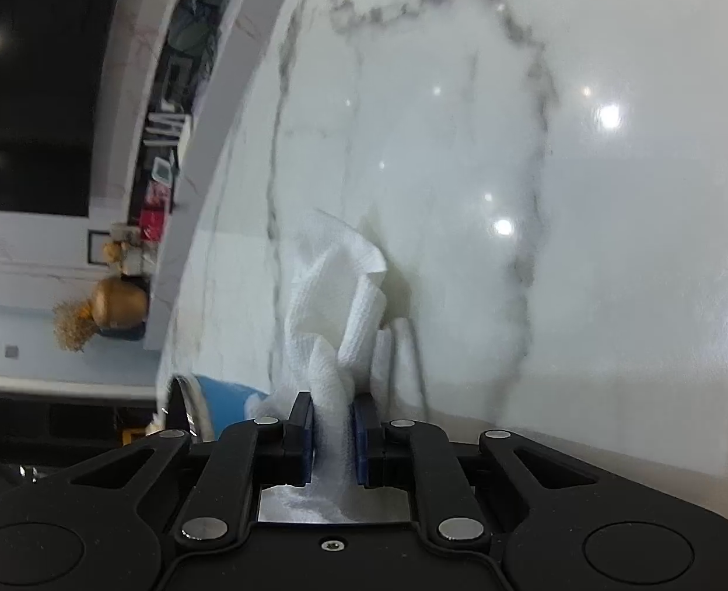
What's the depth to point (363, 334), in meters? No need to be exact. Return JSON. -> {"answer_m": 0.14}
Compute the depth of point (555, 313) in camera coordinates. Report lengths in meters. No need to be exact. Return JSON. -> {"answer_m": 0.11}
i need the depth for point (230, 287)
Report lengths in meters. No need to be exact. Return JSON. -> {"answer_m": 0.37}
